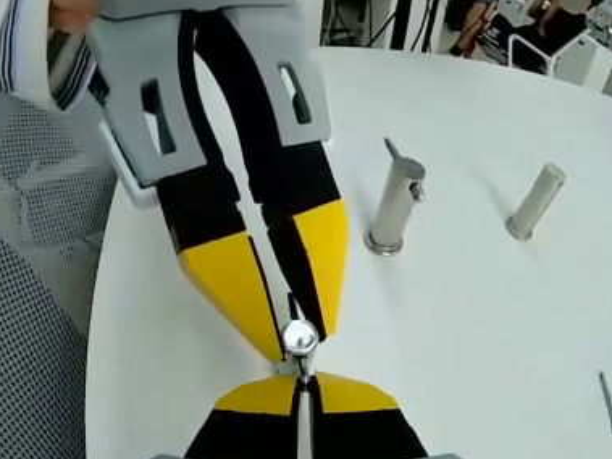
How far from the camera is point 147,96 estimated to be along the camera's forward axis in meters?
0.095

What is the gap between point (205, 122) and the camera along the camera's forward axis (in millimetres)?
103

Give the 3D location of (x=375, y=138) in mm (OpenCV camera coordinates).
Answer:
(65, -85, 307)

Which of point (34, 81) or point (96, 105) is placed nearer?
point (34, 81)

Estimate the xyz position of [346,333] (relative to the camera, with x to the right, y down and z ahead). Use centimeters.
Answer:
(2.2, 5.7, 18.0)

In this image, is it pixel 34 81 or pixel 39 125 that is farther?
pixel 39 125

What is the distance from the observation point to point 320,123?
11.9 centimetres

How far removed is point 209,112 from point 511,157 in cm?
31.9

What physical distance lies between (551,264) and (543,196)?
59 mm

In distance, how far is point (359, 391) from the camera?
9.4 centimetres

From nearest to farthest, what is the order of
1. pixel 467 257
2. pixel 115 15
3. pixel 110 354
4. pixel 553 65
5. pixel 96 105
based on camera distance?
pixel 115 15
pixel 110 354
pixel 467 257
pixel 96 105
pixel 553 65

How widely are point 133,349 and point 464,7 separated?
3.003 metres

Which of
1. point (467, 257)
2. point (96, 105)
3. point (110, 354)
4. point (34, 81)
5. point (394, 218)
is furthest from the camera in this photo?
point (96, 105)

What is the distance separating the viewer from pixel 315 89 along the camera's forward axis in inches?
4.72

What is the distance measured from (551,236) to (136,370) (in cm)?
32.2

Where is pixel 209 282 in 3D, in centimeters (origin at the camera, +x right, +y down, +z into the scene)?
(-2.8, 1.5, 9.5)

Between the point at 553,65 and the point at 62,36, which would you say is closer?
the point at 62,36

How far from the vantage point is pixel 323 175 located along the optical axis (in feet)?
0.383

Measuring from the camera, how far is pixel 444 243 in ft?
0.749

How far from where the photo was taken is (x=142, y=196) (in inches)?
3.62

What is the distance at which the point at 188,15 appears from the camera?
0.325ft

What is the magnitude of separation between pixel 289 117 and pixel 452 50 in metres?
2.332

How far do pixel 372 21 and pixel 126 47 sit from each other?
7.400 ft
